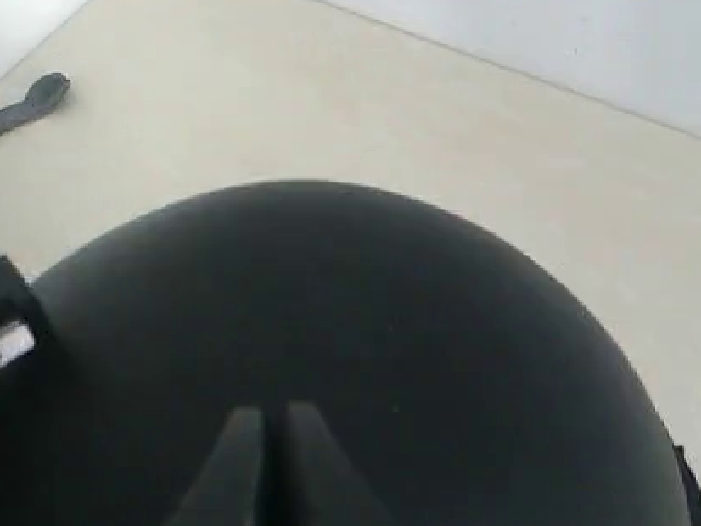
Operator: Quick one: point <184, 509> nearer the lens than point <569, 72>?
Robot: Yep
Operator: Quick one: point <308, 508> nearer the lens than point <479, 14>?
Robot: Yep
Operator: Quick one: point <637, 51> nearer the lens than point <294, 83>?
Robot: Yep
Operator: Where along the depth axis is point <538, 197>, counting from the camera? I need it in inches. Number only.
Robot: 26.1
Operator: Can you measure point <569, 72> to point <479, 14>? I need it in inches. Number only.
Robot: 3.5
